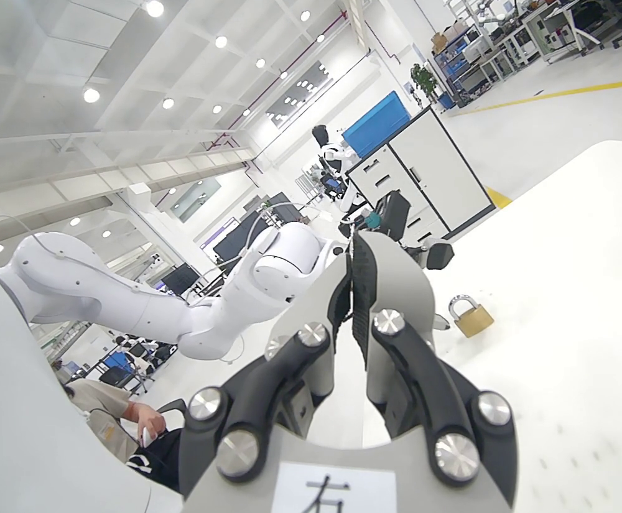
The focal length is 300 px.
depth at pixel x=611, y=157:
0.43m
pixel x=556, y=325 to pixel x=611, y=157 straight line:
0.36m
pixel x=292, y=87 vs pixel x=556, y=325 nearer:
pixel x=556, y=325
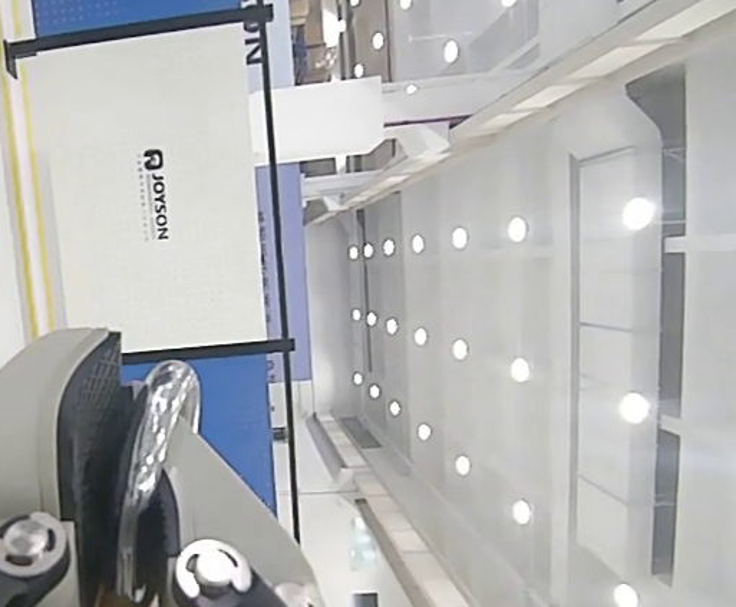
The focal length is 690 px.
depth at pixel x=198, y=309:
2.92m
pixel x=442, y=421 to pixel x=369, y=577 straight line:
1.81m
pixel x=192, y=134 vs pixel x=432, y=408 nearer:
pixel x=192, y=134
